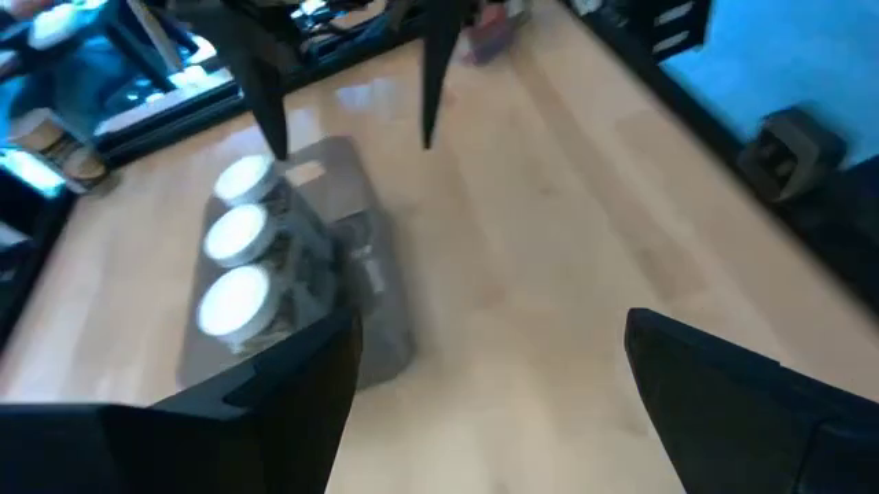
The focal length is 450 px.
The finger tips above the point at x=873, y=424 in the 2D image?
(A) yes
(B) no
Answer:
(A)
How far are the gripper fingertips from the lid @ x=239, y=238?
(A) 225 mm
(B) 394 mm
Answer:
(A)
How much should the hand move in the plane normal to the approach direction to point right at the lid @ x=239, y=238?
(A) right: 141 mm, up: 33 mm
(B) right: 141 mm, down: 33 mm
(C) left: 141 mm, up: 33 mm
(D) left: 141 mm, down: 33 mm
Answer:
(D)
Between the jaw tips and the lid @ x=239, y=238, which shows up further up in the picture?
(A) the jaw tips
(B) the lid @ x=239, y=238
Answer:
(B)
